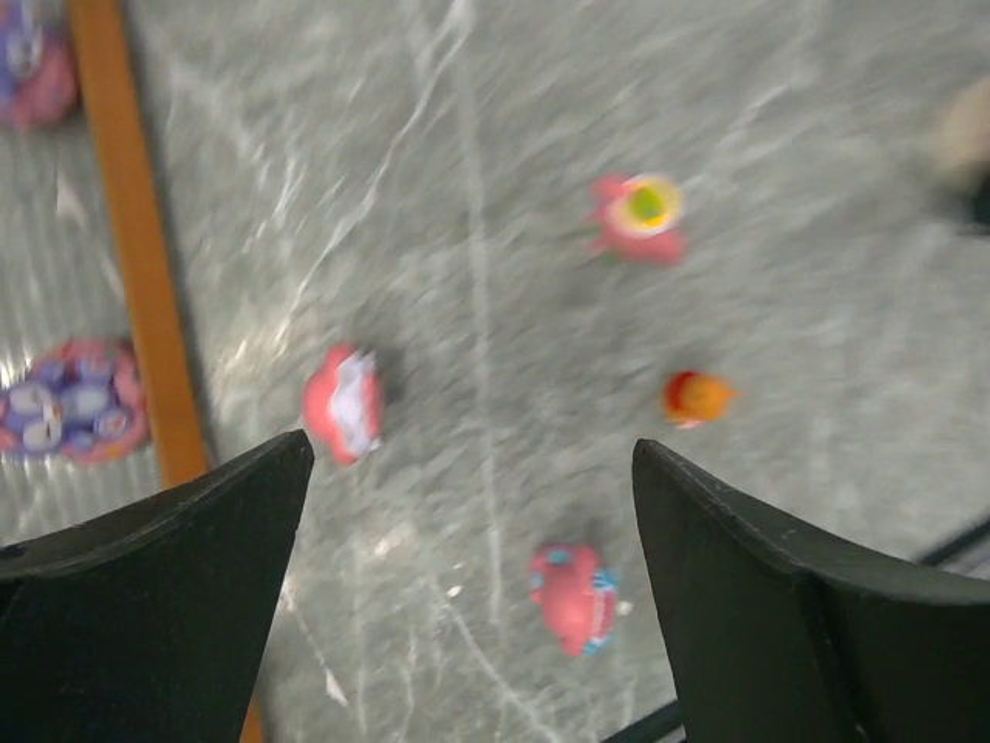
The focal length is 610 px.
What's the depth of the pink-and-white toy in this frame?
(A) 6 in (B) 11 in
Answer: B
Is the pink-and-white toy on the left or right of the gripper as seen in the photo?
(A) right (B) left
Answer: B
